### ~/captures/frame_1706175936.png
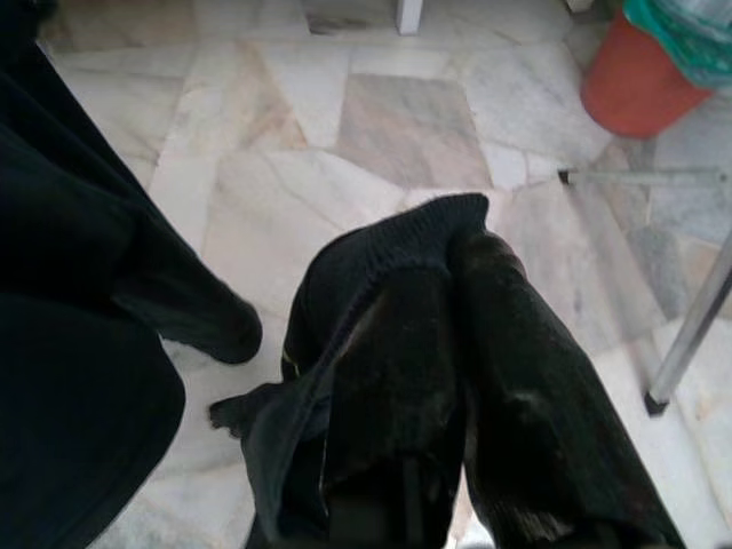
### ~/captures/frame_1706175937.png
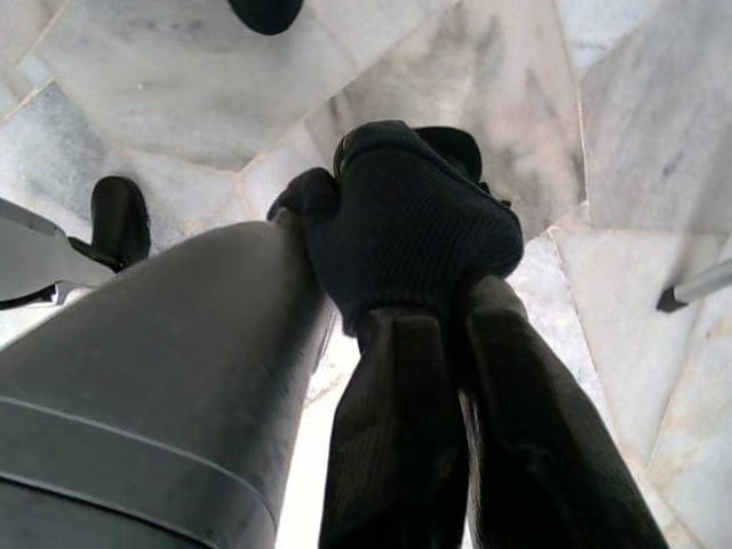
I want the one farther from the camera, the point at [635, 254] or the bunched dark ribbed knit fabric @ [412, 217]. Of the two, the point at [635, 254] and the bunched dark ribbed knit fabric @ [412, 217], the farther is the point at [635, 254].
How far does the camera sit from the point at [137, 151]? Along the camera's viewing axis, the point at [137, 151] is 0.590 metres out.
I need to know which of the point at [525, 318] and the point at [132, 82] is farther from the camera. From the camera's viewpoint, the farther of the point at [525, 318] and the point at [132, 82] is the point at [132, 82].
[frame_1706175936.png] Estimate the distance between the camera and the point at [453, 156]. The point at [453, 156] appears at a camera distance of 0.856 metres.
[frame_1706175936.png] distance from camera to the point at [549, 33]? In camera coordinates, the point at [549, 33] has a depth of 0.974 metres.
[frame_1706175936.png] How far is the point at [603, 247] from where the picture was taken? The z-distance from the camera to the point at [603, 247] is 0.806 metres.
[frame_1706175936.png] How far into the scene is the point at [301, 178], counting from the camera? Along the camera's viewing axis, the point at [301, 178] is 0.824 metres out.
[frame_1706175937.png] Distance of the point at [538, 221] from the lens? The depth of the point at [538, 221] is 0.608 metres.
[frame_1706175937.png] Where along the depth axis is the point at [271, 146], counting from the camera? Along the camera's viewing axis, the point at [271, 146] is 0.592 metres out.
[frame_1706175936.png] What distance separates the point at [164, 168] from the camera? The point at [164, 168] sits 0.814 metres from the camera.
